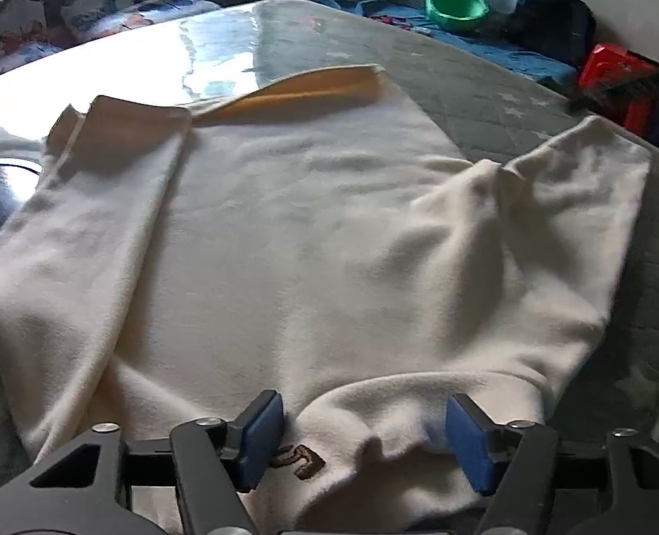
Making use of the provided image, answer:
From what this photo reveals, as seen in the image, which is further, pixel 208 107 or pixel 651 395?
pixel 208 107

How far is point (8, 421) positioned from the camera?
15.0cm

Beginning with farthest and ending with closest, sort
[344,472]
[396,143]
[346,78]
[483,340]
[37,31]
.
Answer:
[37,31], [346,78], [396,143], [483,340], [344,472]

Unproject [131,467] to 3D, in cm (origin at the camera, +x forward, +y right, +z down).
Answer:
(8.6, -4.2, 4.1)

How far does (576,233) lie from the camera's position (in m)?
0.253

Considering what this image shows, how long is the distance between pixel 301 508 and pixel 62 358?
106 millimetres

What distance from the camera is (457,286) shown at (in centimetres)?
19.7

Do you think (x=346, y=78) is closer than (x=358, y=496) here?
No

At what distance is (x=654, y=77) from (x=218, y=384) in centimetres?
29.5

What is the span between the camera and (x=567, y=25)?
1559 millimetres

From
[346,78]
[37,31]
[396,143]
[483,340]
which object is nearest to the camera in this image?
[483,340]

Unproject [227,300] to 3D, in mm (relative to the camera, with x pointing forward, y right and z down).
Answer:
(195, -43, 13)

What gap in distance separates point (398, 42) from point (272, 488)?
0.528m

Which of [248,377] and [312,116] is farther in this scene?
[312,116]

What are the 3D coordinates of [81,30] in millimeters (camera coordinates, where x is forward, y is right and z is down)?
(1407, -929, -881)

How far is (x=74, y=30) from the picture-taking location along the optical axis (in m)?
1.406

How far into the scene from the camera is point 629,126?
57.84 inches

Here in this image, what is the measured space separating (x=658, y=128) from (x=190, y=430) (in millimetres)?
1997

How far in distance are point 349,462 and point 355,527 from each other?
0.021 m

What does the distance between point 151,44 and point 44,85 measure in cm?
14.2

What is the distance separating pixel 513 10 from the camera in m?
1.642

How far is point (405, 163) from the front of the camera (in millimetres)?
287

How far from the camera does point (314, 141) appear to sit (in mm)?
302
